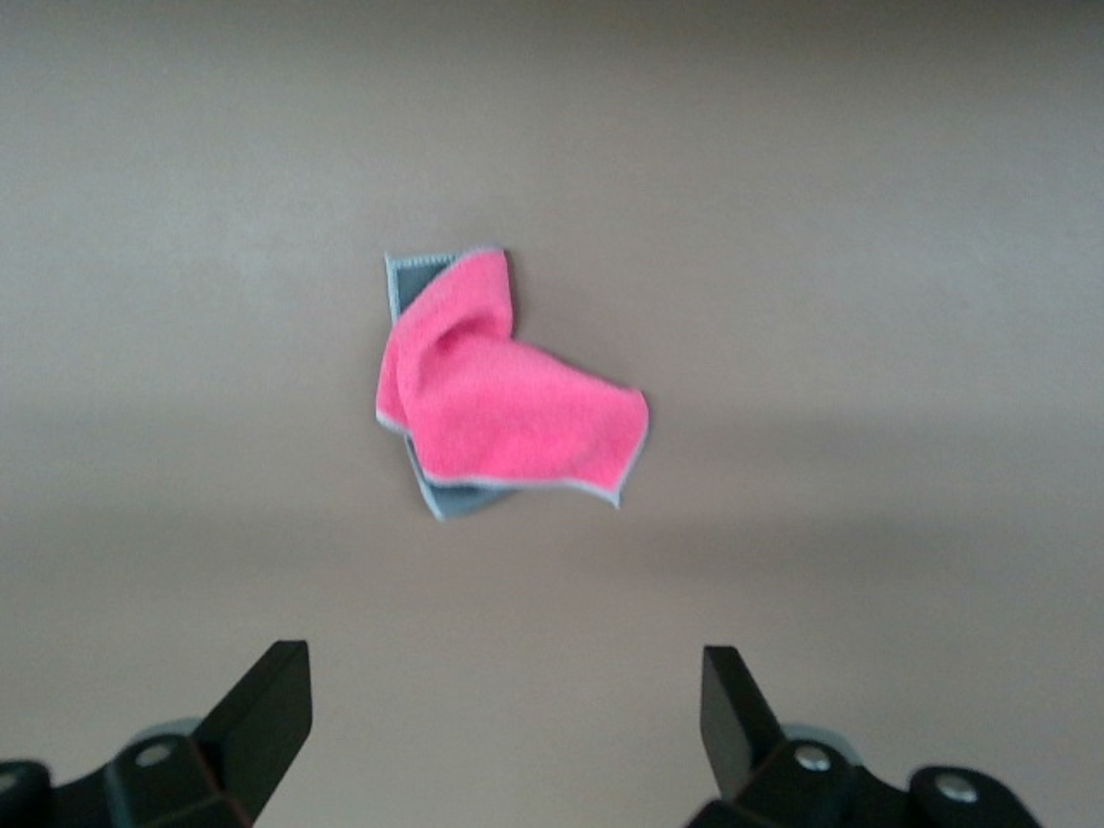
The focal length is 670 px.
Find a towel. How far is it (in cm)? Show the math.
Pixel: (495, 418)
Endpoints: (383, 364), (610, 383)
Span in pixels = √((610 - 383)² + (383 - 364)²) = 228 px
True span ≈ 15.0 cm
Distance from the camera = focal length × true span / span in pixels = 670 × 15.0 / 228 = 44.1 cm
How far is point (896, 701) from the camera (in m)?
0.483
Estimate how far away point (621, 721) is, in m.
0.492
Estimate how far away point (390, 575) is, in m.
0.481
